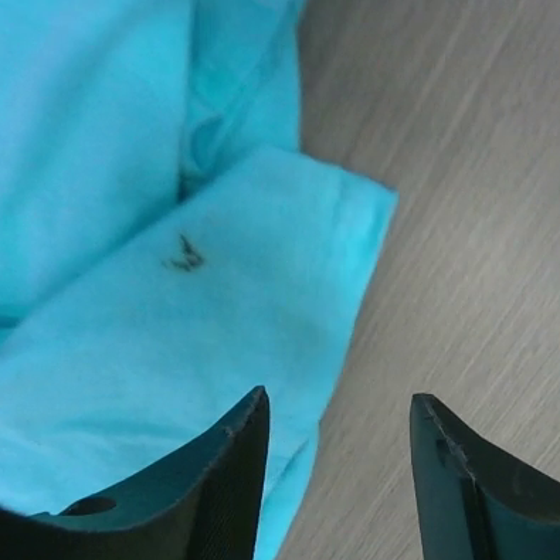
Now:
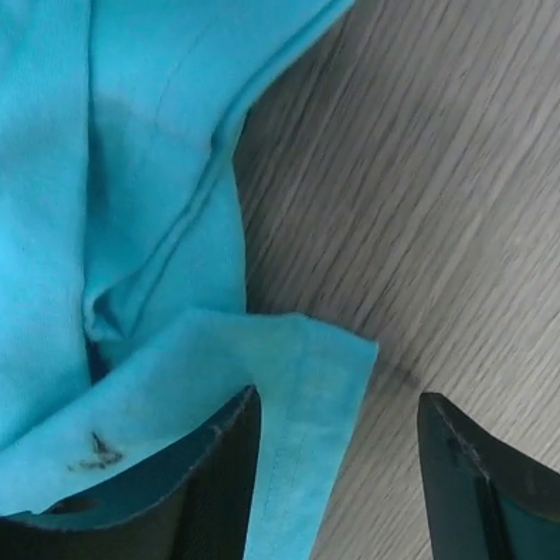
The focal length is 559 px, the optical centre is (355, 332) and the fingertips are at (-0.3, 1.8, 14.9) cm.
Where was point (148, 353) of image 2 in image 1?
[228, 177]
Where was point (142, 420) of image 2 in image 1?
[219, 230]
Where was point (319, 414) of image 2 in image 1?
[349, 251]
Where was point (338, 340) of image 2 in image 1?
[367, 189]
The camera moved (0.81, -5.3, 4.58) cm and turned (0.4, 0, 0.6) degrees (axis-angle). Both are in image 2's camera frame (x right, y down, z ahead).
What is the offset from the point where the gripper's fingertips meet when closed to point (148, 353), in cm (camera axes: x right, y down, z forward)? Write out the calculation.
In image 1: (228, 177)
Lens distortion: small
With the camera's turn undone = (228, 177) rotated by (-0.4, 0, -0.6) degrees = (227, 183)
Shift in y = 183 − 353 = -170 px
Pixels from centre = 183 − 332 = -149 px
Depth = (focal length × move down − pixels from centre × move ahead) ÷ shift = (559 × (-5.3) − (-149) × 4.58) ÷ (-170) = (-2962.7 − (-682.42)) ÷ (-170) = -2280.28 ÷ (-170) = 13.4 cm
Right of the camera = (x − centre x) × depth ÷ focal length = (148 − 355) × 13.4 ÷ 559 = -5.0 cm
Down from the camera = (y − centre y) × depth ÷ focal length = (353 − 332) × 13.4 ÷ 559 = 0.5 cm
From the fingertips = (right, down, depth) − fingertips = (-5.0, 0.5, 13.4) − (-0.3, 1.8, 14.9) = (-4.7, -1.3, -1.5) cm
Between the fingers? no
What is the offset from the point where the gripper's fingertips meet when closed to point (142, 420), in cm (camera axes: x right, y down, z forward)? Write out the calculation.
In image 1: (219, 230)
Lens distortion: small
With the camera's turn undone = (219, 230) rotated by (-0.4, 0, -0.6) degrees = (218, 235)
Shift in y = 235 − 420 = -185 px
Pixels from centre = 235 − 332 = -97 px
Depth = (focal length × move down − pixels from centre × move ahead) ÷ shift = (559 × (-5.3) − (-97) × 4.58) ÷ (-185) = (-2962.7 − (-444.26)) ÷ (-185) = -2518.44 ÷ (-185) = 13.6 cm
Right of the camera = (x − centre x) × depth ÷ focal length = (142 − 355) × 13.6 ÷ 559 = -5.2 cm
Down from the camera = (y − centre y) × depth ÷ focal length = (420 − 332) × 13.6 ÷ 559 = 2.1 cm
From the fingertips = (right, down, depth) − fingertips = (-5.2, 2.1, 13.6) − (-0.3, 1.8, 14.9) = (-4.9, 0.3, -1.3) cm
Between the fingers? maybe
